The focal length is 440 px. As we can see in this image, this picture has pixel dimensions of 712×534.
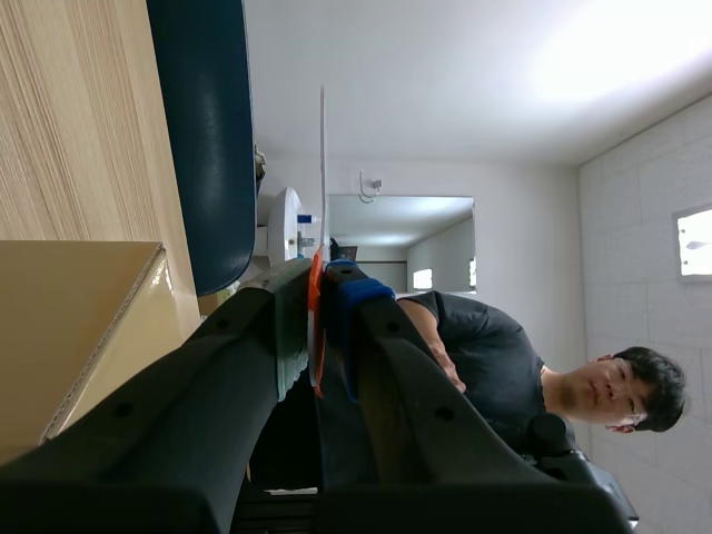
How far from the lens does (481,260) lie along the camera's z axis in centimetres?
267.1

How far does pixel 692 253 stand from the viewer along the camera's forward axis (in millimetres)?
1892

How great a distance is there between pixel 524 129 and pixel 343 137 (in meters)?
0.960

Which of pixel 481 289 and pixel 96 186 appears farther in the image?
pixel 481 289

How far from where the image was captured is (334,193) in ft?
8.750

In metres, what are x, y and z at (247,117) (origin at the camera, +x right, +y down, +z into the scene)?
(-0.149, -0.191, 0.563)

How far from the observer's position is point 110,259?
0.167 metres

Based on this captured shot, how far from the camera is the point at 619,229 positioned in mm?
2372

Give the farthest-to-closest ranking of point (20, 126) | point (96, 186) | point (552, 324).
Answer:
point (552, 324) > point (96, 186) > point (20, 126)

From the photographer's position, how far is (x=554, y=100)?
1.958 m

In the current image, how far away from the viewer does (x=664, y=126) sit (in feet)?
6.829

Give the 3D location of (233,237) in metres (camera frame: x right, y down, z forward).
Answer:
(-0.175, -0.037, 0.590)

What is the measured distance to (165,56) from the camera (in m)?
0.460

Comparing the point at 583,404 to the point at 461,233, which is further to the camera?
the point at 461,233

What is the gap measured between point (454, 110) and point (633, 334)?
4.835 feet

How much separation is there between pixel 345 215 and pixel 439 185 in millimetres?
657
